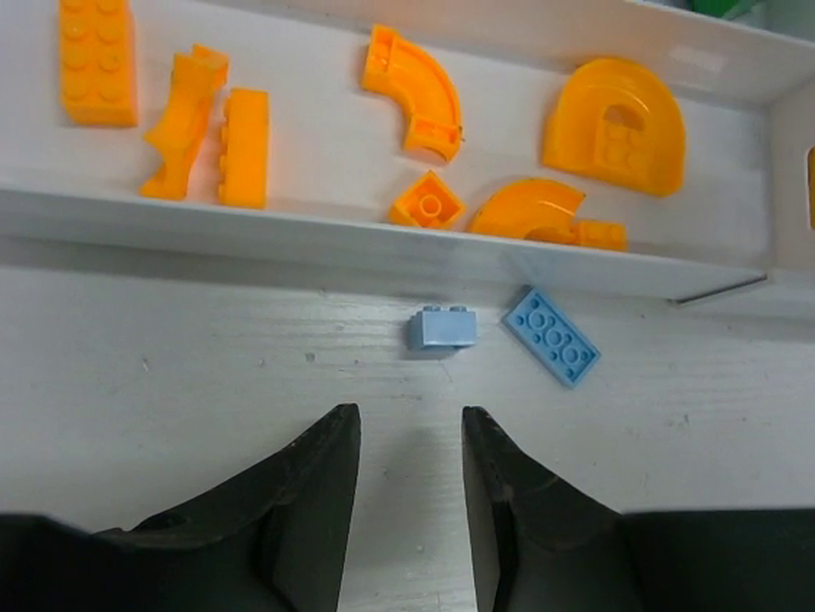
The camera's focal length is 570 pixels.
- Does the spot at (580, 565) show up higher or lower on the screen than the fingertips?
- Lower.
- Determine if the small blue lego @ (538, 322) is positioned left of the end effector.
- No.
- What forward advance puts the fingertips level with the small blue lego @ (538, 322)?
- 4.2 centimetres.
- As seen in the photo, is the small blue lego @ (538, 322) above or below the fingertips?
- Above.
